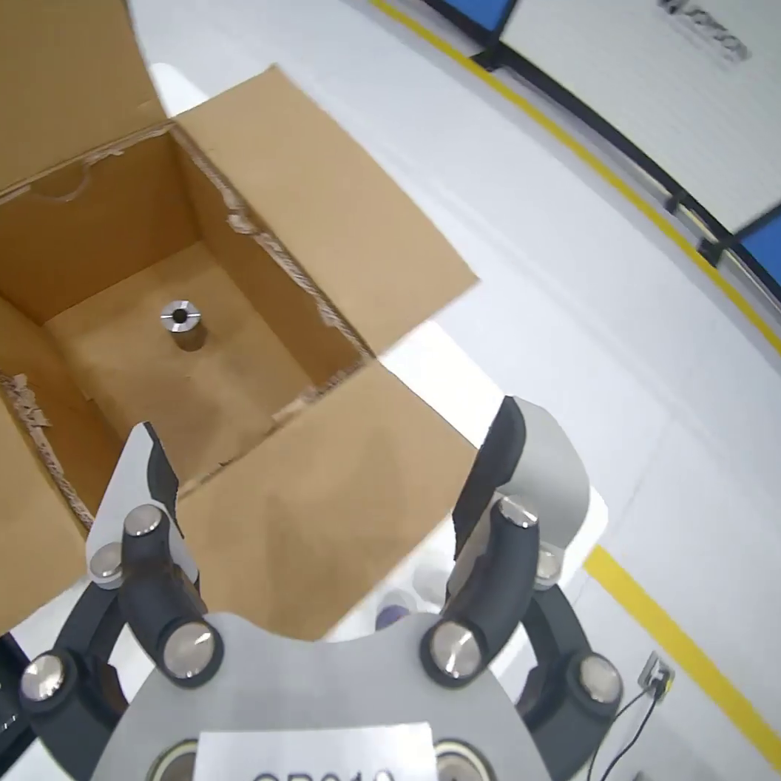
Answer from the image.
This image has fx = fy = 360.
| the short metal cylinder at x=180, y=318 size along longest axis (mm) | 60 |
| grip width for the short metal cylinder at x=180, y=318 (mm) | 39 |
